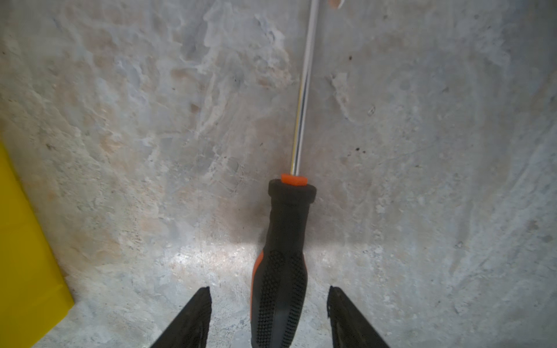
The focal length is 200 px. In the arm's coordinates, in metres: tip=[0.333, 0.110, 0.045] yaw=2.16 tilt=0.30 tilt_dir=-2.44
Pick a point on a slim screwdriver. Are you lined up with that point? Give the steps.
Slim screwdriver: at (283, 271)
Where the gripper would land: (273, 289)
Error right in the picture: about 0.004 m
Error up in the picture: about 0.007 m
Picture right, in the arm's axes = (cos(yaw), sin(yaw)) = (cos(2.16), sin(2.16)) = (-0.556, 0.831)
Picture up, in the arm's axes = (-sin(yaw), cos(yaw)) = (-0.831, -0.556)
Move = error right * picture right + error up * picture up = 0.004 * (-0.556, 0.831) + 0.007 * (-0.831, -0.556) = (-0.008, -0.001) m
Target = tip + move = (0.333, 0.110) + (-0.008, -0.001) = (0.325, 0.109) m
Length of the move = sqrt((-0.008)^2 + (-0.001)^2) = 0.008 m
Lined up (within 0.02 m)? 0.008 < 0.02, so yes
